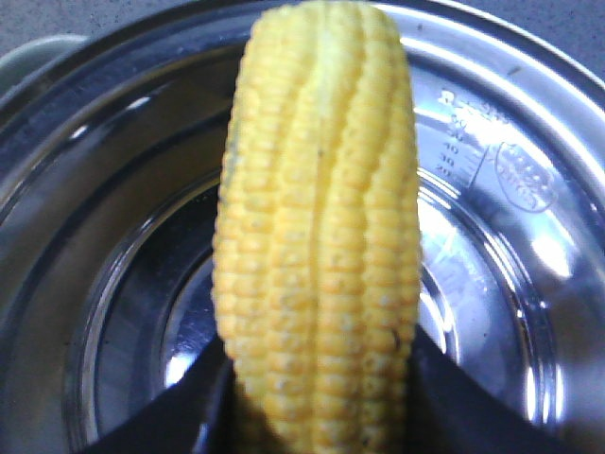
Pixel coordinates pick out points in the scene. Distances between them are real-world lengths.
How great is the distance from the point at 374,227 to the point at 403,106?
0.027 m

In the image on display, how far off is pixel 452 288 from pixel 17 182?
0.175m

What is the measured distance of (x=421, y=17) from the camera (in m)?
0.173

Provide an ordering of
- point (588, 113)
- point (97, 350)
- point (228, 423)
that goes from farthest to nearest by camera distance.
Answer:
point (97, 350)
point (588, 113)
point (228, 423)

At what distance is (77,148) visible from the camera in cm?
17.6

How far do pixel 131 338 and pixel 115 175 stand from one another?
75 mm

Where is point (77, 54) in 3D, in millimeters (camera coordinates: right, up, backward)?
(-83, 59, -170)

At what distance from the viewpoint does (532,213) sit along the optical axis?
17.3cm

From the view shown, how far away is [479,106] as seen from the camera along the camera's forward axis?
17.4cm

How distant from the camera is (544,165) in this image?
0.536 ft

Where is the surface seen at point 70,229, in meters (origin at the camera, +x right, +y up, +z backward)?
(-0.095, -0.005, -0.187)

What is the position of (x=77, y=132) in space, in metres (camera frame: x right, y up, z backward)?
(-0.085, 0.031, -0.173)

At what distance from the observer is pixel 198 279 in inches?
8.89

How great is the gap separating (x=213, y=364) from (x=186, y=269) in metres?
0.149

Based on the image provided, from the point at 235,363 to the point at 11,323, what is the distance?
0.125m

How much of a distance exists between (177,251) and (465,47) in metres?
0.153

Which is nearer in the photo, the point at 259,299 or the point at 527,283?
the point at 259,299

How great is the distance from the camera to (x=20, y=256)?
16.9 cm

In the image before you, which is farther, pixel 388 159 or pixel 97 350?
pixel 97 350

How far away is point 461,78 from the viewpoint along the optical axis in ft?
0.563

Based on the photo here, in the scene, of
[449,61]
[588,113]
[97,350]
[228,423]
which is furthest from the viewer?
[97,350]

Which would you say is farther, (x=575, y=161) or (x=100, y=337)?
(x=100, y=337)

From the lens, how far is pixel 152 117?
190 mm
